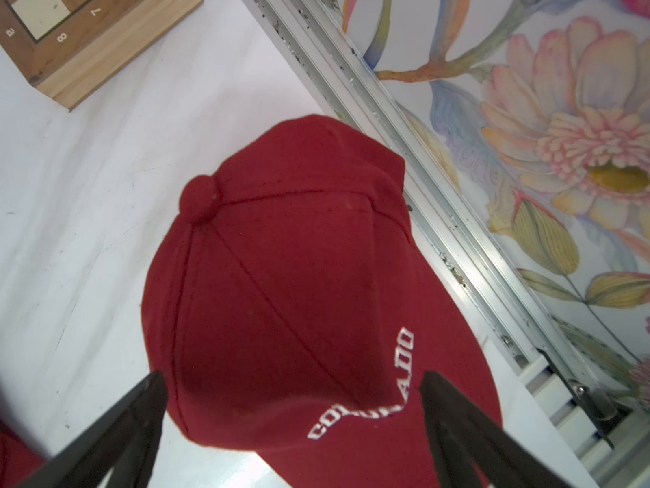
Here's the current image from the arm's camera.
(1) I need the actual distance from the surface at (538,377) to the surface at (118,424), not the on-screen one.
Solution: 28.0 centimeters
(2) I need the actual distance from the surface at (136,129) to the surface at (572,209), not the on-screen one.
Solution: 29.4 centimeters
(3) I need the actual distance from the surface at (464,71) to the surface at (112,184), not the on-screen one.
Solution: 25.0 centimeters
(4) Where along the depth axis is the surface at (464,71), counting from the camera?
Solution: 19.0 centimeters
